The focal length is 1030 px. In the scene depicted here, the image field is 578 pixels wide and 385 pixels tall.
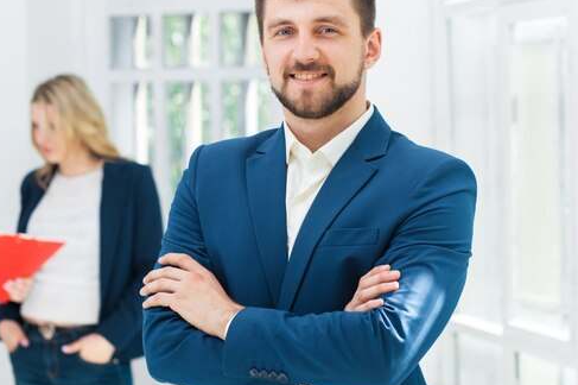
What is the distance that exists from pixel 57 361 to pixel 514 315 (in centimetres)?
141

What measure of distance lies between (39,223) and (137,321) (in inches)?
18.7

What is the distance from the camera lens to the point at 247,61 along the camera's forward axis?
13.9 ft

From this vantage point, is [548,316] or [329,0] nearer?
[329,0]

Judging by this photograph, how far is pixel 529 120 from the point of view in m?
3.03

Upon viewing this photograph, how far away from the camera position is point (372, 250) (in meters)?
1.79

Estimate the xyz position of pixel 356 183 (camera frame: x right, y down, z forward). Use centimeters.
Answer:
(12, -2, 183)

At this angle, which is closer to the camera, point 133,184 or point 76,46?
point 133,184

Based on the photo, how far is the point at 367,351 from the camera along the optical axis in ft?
5.53

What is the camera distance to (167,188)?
4.35m

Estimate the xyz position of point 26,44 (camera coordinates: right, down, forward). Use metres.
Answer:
(-1.08, -0.61, 4.21)

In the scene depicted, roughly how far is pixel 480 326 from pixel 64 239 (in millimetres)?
1354

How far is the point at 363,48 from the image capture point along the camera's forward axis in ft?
6.22

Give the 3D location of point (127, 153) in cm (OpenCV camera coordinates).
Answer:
(-71, -17, 448)

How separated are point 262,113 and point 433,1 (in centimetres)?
101

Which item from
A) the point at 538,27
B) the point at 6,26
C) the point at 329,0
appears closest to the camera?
the point at 329,0

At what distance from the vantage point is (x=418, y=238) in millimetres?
1770

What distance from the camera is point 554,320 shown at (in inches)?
117

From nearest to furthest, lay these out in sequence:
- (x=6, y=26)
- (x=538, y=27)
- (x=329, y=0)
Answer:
(x=329, y=0), (x=538, y=27), (x=6, y=26)

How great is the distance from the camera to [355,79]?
1.88 m

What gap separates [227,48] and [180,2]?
0.27 m

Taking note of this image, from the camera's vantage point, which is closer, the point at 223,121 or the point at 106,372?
the point at 106,372

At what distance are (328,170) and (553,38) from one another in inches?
49.0
